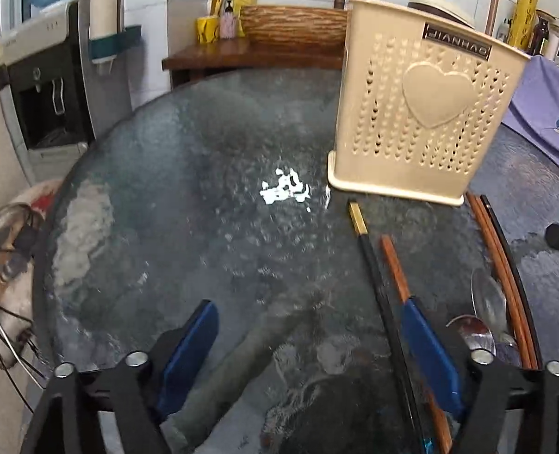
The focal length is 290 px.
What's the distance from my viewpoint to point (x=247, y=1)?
85.3 cm
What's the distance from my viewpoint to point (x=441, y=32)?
13.0 cm
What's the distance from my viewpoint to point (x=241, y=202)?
22.9 cm
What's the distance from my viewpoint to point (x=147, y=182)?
24.8 cm
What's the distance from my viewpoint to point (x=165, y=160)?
27.4 cm
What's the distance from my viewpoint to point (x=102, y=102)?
67.1 cm
